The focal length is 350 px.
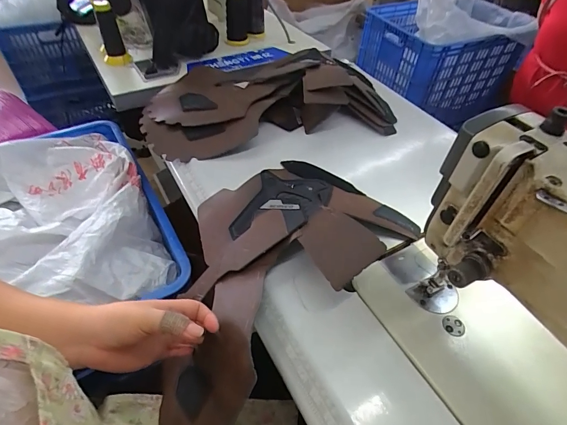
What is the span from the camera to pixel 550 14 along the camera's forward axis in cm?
99.9

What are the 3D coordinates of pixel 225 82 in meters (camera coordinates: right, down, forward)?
(-0.115, -0.257, 0.685)

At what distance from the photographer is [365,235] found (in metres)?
0.402

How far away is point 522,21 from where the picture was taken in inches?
54.46

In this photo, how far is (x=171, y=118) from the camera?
623 mm

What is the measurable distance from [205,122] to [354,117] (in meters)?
0.278

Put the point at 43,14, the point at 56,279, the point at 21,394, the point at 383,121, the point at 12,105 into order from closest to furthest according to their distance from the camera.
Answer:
the point at 21,394
the point at 56,279
the point at 383,121
the point at 12,105
the point at 43,14

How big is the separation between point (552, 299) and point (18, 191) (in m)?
0.904

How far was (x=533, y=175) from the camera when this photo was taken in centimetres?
24.6

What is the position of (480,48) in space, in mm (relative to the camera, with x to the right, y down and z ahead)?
(695, -579, 1227)

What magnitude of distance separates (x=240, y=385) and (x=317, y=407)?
82mm

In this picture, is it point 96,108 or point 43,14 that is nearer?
point 43,14

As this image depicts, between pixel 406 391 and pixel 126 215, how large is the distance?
52.2 centimetres

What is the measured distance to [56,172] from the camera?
0.766 meters

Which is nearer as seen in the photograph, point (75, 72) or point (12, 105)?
point (12, 105)

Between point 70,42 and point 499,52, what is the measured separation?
1583mm

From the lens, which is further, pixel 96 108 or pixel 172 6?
pixel 96 108

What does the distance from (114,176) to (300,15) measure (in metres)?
1.465

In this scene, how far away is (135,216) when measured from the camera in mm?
636

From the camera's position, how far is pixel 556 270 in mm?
257

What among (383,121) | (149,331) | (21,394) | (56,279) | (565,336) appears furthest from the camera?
(383,121)

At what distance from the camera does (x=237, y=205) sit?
0.493 metres

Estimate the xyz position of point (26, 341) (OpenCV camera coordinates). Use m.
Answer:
(-0.185, 0.093, 0.250)
